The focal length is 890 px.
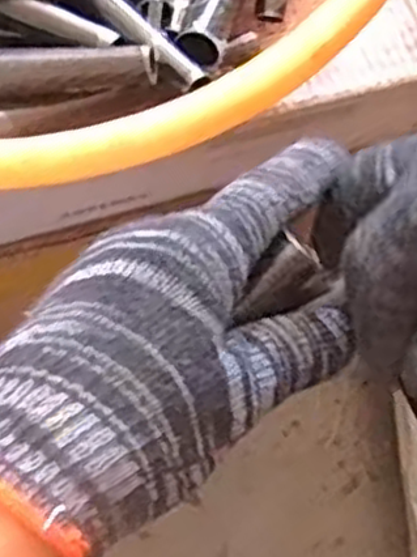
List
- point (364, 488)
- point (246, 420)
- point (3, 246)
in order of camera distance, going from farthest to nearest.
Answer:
point (364, 488), point (3, 246), point (246, 420)

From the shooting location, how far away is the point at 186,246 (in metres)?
0.24

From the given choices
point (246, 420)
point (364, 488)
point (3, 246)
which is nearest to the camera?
point (246, 420)

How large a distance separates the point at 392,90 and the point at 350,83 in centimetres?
2.3

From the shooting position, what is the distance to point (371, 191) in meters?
0.29

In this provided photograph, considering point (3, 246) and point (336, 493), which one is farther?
point (336, 493)

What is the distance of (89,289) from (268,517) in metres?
0.51

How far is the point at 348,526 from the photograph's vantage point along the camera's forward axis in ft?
2.34

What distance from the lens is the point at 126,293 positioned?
23.7cm

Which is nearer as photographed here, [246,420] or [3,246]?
[246,420]

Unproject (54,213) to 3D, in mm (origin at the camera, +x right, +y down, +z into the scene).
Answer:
(-93, -39, 528)

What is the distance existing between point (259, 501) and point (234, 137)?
1.081 feet

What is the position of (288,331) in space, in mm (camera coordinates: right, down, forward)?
(24, 16, 273)

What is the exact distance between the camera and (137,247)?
24.7 cm

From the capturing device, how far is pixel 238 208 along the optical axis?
0.26 m

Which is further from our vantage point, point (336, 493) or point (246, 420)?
point (336, 493)

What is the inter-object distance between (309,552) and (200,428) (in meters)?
0.50

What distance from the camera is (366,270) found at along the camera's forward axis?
0.847ft

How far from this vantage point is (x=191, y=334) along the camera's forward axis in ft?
0.78

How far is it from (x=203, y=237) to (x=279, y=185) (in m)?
0.04

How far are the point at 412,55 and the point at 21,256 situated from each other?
25.9cm

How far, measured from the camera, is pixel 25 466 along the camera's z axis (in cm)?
21.1

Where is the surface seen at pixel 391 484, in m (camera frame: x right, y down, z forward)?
(0.139, 0.157, 0.717)
